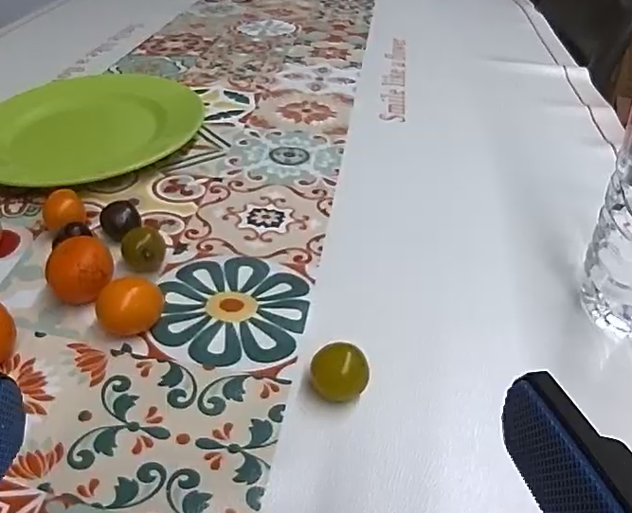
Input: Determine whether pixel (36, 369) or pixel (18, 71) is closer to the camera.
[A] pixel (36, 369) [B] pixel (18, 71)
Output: [A]
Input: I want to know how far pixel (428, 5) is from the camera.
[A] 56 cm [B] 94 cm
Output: [B]
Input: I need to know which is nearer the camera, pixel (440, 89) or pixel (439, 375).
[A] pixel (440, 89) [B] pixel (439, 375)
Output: [B]
